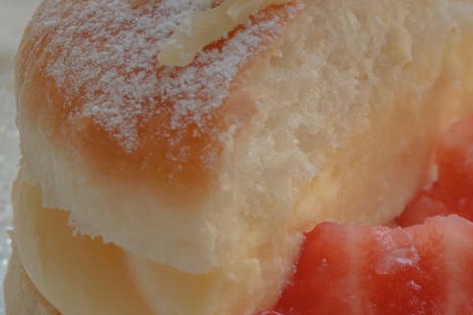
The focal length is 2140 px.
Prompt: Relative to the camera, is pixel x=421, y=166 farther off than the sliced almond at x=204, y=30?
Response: yes

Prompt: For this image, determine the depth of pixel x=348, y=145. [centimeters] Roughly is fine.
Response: 26 cm from the camera.

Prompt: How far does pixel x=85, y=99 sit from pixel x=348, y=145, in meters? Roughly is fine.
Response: They're about 0.04 m apart.

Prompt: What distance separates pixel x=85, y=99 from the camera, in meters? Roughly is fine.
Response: Roughly 0.23 m.

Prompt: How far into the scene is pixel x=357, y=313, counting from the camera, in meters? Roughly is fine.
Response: 0.24 m or so.

